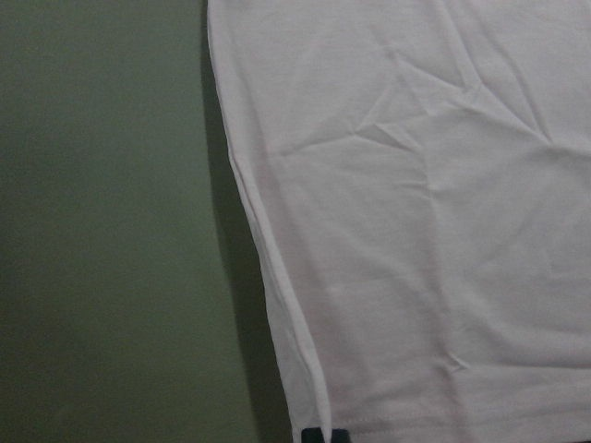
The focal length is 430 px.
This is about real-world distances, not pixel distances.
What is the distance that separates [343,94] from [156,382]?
152mm

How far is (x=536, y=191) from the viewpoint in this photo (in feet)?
0.693

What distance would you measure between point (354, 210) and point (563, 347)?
0.117 meters

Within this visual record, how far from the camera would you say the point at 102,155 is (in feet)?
0.608

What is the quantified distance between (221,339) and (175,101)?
0.107 metres

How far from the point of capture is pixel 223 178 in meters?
0.191

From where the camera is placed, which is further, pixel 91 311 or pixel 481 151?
pixel 481 151

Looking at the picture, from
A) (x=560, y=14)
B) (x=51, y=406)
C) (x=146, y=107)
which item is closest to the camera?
(x=51, y=406)

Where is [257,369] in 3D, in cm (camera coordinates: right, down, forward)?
(-1.6, 6.1, 18.0)

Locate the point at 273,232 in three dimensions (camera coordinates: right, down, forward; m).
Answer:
(-0.010, 0.004, 0.190)

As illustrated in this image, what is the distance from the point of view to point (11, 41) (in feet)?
0.617

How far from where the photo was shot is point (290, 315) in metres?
0.175

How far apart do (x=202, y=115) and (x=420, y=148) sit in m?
0.104

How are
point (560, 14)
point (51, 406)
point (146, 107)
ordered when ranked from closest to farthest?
point (51, 406) → point (146, 107) → point (560, 14)

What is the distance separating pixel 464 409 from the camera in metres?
0.189

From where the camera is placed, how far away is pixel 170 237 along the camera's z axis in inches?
7.23

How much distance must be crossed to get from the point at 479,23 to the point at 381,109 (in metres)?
0.074

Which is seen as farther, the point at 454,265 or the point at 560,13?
the point at 560,13

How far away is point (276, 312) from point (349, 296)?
0.034 metres

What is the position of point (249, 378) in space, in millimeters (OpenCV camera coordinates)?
(-19, 64, 179)

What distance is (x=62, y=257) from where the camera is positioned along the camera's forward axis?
0.578 feet

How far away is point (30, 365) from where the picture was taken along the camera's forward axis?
16.8cm
